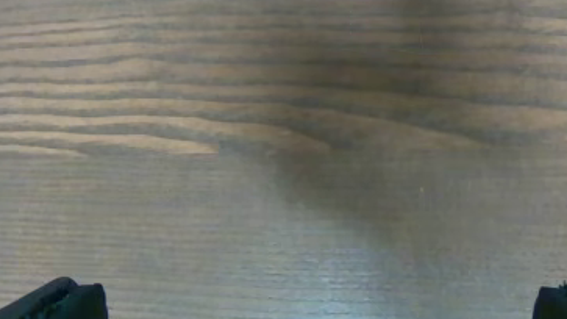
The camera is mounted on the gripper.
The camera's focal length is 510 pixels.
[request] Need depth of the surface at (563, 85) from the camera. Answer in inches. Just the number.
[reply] 9
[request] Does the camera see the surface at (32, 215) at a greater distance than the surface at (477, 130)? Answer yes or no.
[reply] Yes
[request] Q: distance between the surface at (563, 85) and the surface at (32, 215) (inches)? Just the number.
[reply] 11
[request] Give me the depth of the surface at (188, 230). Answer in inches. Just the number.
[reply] 10
